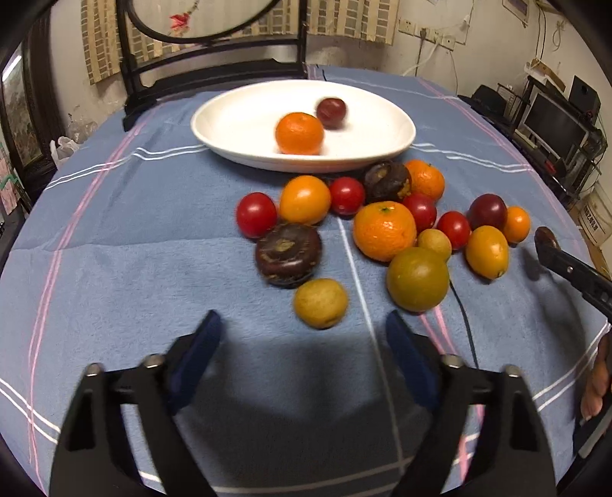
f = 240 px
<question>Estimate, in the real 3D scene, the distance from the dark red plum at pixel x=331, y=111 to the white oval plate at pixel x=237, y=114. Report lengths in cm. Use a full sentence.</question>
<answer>A straight line from the dark red plum at pixel x=331, y=111 to the white oval plate at pixel x=237, y=114 would be 12.6 centimeters long.</answer>
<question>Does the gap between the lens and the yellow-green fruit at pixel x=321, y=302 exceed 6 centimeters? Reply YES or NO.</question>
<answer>YES</answer>
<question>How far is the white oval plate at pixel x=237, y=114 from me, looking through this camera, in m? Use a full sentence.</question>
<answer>The estimated depth of the white oval plate at pixel x=237, y=114 from the camera is 0.268 meters.</answer>
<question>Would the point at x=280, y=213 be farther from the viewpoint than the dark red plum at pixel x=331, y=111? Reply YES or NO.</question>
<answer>NO</answer>
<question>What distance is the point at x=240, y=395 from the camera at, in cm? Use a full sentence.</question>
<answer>The range from the camera to the point at x=240, y=395 is 10.3 centimeters.</answer>
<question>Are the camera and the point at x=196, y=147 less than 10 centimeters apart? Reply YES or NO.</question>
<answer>NO</answer>
